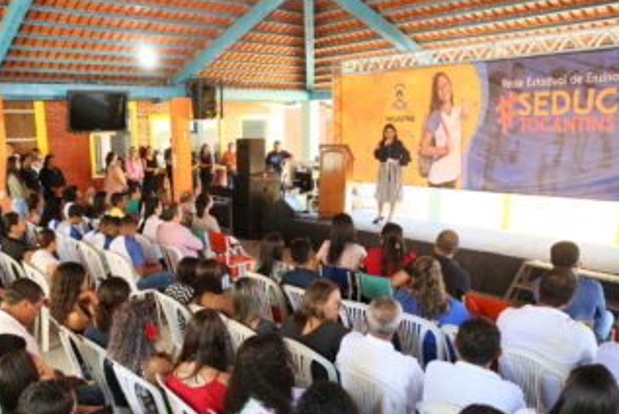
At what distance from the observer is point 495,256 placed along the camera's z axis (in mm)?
7074

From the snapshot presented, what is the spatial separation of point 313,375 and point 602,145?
211 inches

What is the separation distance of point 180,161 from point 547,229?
25.2ft

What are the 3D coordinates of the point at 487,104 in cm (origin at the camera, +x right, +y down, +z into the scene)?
(226, -129, 809)

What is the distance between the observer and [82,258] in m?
5.82

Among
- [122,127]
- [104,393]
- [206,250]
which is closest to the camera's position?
[104,393]

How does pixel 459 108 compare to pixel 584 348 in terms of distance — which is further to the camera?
pixel 459 108

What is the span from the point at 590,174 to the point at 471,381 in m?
5.51

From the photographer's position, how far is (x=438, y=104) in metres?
8.56

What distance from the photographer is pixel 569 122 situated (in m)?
7.40

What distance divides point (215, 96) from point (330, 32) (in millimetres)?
2813

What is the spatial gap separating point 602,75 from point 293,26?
7.34 meters

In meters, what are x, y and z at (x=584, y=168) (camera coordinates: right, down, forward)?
(3.17, -0.41, 7.31)

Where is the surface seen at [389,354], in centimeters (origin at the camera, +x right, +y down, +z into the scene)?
(38, 72, 285)

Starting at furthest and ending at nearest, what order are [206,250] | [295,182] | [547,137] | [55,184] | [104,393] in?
[295,182], [55,184], [547,137], [206,250], [104,393]

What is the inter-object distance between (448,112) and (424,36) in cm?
384

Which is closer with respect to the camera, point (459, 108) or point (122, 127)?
point (459, 108)

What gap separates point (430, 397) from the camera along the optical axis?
2.69m

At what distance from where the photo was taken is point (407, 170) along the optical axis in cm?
900

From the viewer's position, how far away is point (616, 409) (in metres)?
2.12

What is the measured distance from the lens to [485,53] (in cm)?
794

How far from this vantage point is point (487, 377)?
8.17 feet

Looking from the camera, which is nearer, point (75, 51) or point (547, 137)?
point (547, 137)
